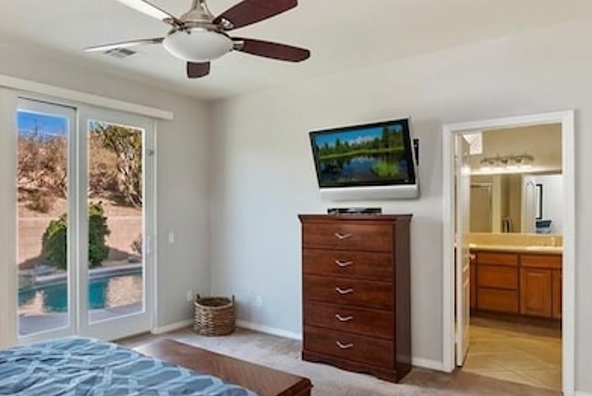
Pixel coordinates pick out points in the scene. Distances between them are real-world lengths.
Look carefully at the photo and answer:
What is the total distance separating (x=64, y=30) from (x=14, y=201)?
1436 mm

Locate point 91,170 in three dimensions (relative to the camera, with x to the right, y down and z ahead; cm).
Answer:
(-198, -27, 413)

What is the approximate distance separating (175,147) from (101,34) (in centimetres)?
192

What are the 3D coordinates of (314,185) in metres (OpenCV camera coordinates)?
(0.17, -0.13, 4.78)

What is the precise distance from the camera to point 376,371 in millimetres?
3803

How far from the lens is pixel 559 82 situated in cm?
368

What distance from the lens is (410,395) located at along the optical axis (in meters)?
3.49

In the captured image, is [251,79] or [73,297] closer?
[73,297]

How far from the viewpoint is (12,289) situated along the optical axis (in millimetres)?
3418

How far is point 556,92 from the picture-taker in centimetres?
369

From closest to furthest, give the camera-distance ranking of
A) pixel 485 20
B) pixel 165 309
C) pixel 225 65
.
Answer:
pixel 485 20 < pixel 225 65 < pixel 165 309

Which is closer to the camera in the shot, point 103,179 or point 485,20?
point 485,20

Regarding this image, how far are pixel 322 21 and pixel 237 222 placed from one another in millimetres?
2672

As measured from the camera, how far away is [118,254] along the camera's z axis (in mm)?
4434

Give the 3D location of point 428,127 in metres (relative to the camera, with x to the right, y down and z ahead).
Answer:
(1.11, -0.61, 4.19)

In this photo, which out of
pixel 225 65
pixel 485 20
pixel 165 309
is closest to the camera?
pixel 485 20

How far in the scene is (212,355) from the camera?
2500 mm

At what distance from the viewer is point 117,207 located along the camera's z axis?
4.41 metres

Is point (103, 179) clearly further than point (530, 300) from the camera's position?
No

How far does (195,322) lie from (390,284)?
2309mm

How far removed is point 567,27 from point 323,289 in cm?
268

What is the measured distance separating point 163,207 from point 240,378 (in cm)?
304

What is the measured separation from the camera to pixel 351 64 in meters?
4.34
